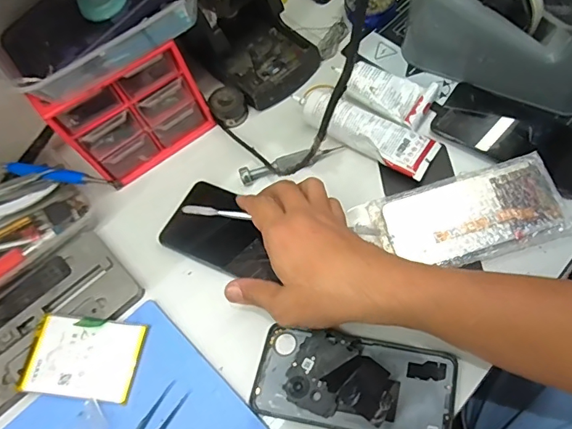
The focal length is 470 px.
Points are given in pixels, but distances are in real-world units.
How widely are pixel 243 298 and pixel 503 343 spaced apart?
206mm

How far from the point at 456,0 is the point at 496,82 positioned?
9.2 cm

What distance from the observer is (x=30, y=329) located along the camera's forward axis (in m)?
0.45

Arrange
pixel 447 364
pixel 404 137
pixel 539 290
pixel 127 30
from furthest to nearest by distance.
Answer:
1. pixel 404 137
2. pixel 127 30
3. pixel 447 364
4. pixel 539 290

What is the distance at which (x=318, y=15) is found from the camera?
1.917ft

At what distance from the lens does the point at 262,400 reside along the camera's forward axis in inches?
15.40

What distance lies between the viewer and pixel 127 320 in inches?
17.26

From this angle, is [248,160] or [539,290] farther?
[248,160]

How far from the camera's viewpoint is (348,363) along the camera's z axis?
379mm

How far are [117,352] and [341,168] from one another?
0.867ft

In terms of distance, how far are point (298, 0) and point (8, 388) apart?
0.51 meters

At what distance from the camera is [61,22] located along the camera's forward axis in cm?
44.1

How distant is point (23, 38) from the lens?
44.7cm

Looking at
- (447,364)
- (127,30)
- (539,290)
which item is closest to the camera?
(539,290)

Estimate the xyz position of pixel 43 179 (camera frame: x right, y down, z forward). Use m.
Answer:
(-0.219, -0.032, 0.485)

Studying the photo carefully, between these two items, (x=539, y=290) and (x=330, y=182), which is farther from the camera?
(x=330, y=182)

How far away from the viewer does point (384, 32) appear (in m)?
0.55

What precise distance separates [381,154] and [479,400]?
337mm

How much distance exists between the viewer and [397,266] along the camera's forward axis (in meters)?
0.33

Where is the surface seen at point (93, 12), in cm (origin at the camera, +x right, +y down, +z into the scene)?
(-15.2, -16.5, 42.2)

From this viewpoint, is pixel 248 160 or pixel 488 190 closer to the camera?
pixel 488 190

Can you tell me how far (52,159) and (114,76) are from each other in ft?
0.45

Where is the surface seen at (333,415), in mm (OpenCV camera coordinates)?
(41, 163, 375)
